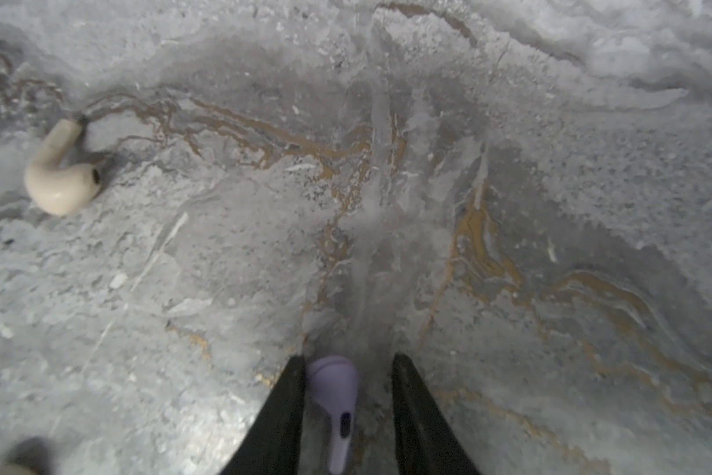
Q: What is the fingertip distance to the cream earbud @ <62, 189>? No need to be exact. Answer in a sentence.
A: The cream earbud @ <62, 189> lies roughly 0.11 metres from the fingertips.
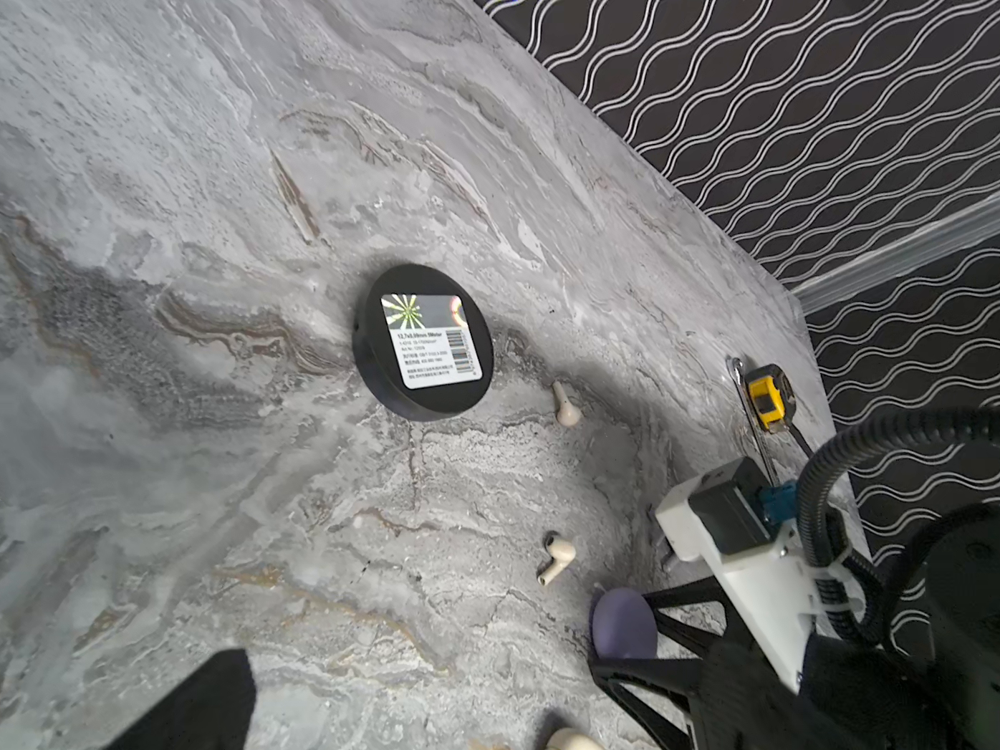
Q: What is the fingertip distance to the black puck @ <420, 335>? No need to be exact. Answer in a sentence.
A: The black puck @ <420, 335> lies roughly 0.19 metres from the fingertips.
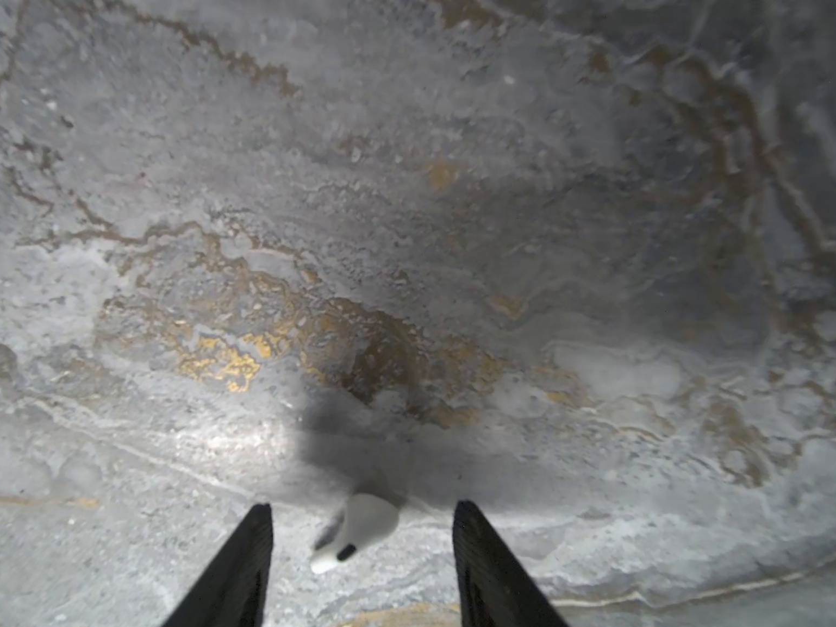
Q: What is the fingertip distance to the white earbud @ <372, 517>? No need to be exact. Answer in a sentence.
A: The white earbud @ <372, 517> lies roughly 0.02 metres from the fingertips.
